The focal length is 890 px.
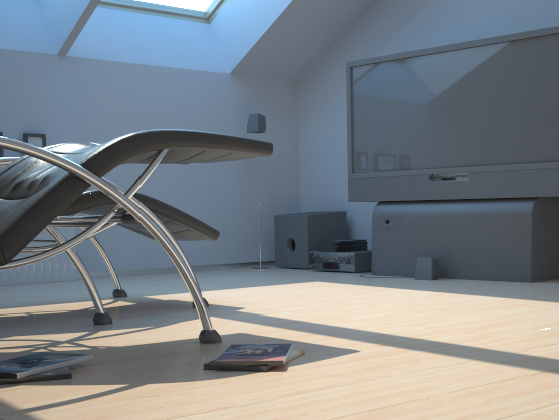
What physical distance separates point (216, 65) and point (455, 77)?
2162 mm

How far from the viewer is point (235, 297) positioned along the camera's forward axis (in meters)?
4.55

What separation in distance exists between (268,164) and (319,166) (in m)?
0.41

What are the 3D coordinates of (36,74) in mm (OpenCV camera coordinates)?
(-1584, -880, 6018)

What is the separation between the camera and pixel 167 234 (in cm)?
403

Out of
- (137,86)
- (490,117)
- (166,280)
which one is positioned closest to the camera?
(490,117)

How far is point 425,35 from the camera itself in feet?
20.6

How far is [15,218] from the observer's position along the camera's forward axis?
267cm

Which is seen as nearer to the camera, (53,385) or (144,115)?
(53,385)

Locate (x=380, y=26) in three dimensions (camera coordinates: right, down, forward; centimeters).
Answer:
(75, -135, 663)

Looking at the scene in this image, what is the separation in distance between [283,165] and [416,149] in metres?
1.81

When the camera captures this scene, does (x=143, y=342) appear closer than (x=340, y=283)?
Yes

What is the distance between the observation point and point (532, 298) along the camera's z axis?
4.14 metres

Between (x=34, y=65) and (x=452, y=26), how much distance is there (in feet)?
9.17

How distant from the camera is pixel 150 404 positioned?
80.1 inches

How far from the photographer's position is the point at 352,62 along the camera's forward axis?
6.06m

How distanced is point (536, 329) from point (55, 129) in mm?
3949

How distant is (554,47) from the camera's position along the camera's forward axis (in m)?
4.97

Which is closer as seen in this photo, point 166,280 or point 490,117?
point 490,117

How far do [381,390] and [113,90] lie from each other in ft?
15.2

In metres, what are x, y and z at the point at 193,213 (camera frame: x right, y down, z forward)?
(-0.64, 0.03, 6.74)

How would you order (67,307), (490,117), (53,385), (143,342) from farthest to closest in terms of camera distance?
(490,117) → (67,307) → (143,342) → (53,385)

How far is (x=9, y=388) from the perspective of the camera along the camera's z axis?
2.28 metres
